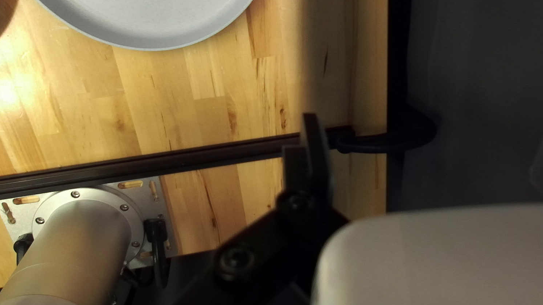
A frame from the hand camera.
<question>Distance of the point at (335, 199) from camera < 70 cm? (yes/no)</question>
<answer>Yes.</answer>
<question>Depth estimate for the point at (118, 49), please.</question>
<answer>39.1 cm.</answer>
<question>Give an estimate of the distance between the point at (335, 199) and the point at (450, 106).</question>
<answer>18.1 cm.</answer>
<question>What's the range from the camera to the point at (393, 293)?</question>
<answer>6.6 cm.</answer>
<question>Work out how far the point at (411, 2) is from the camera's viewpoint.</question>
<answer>48.5 cm.</answer>
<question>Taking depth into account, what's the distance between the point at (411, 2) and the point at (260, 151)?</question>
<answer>27.5 cm.</answer>
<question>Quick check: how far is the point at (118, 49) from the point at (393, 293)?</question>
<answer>39.3 cm.</answer>
